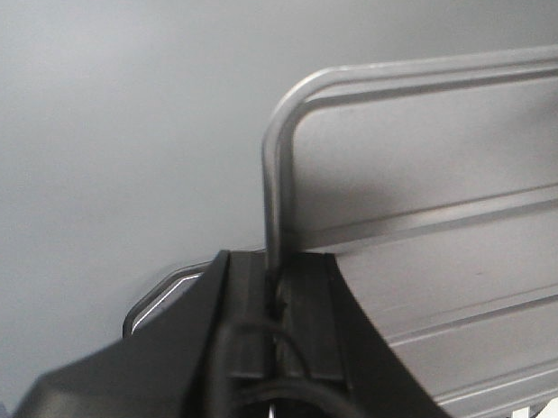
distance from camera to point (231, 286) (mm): 106
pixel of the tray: (421, 172)
